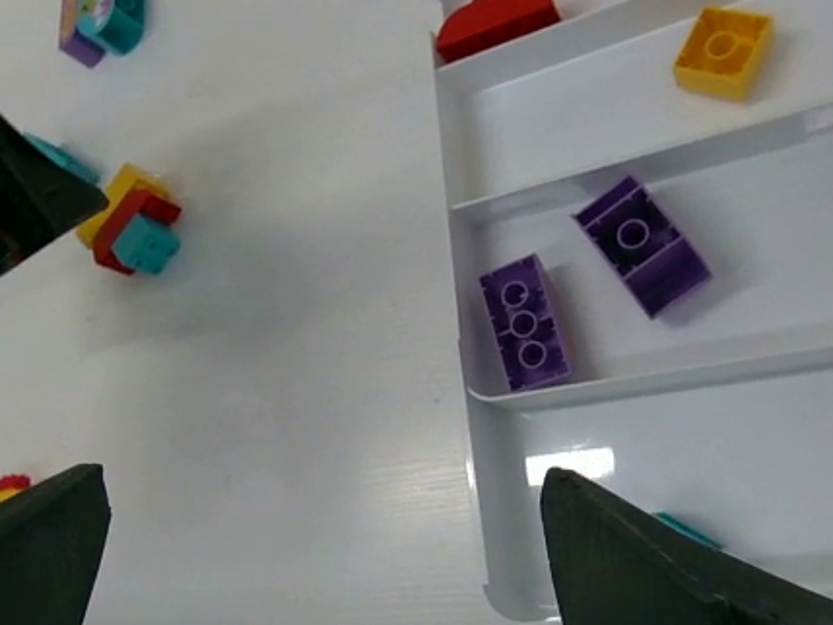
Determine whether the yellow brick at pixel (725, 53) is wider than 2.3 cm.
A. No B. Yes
B
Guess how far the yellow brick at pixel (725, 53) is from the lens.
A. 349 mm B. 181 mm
A
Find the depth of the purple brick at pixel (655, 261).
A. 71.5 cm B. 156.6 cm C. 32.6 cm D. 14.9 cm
C
